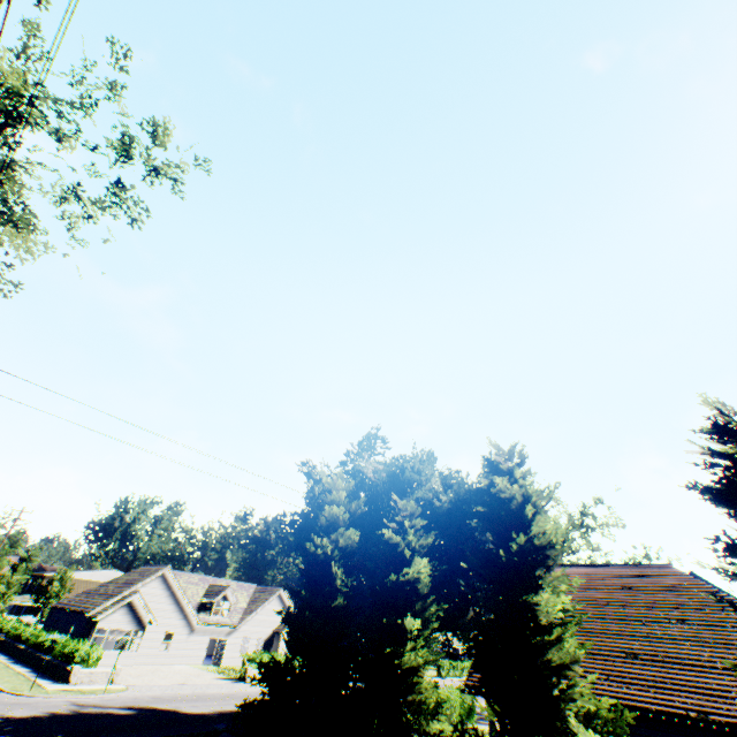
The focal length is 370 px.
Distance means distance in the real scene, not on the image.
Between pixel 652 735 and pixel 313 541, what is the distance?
12073 mm

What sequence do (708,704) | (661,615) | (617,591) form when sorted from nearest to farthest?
(708,704), (661,615), (617,591)

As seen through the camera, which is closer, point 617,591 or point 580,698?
point 580,698

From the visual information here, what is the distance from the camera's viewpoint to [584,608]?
1433 cm

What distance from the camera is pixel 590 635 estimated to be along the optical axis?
13.0 meters

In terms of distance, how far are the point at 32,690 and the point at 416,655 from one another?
2264cm

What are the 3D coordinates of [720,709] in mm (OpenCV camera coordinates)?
(9070, 8802, 9500)

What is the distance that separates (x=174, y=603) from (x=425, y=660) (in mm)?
34889

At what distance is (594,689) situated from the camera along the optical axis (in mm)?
11109

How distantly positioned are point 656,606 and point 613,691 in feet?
13.6

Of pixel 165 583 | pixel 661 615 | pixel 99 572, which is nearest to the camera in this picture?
pixel 661 615

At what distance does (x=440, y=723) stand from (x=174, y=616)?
1394 inches

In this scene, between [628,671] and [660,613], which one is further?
[660,613]

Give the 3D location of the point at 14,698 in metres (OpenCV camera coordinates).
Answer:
(-17.76, 16.55, 18.48)

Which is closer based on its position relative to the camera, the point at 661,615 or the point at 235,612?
the point at 661,615

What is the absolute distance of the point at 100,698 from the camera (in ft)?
66.9

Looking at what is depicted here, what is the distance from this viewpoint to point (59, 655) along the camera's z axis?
25.9 m

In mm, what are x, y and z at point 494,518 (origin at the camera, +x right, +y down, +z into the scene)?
(4224, 5034, 12344)

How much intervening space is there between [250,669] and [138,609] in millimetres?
11679

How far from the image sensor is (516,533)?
1200 centimetres

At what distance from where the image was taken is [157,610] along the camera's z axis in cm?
3525

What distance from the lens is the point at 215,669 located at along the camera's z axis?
34562 mm

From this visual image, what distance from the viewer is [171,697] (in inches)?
878
